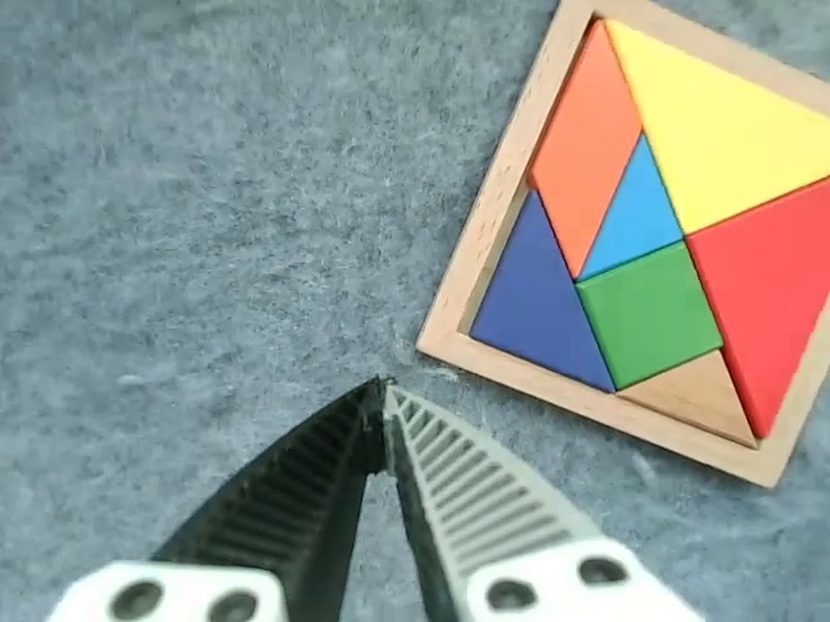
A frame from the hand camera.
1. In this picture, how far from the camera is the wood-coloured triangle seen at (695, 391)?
7.1 inches
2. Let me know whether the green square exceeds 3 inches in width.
No
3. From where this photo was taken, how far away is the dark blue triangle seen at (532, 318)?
7.0 inches
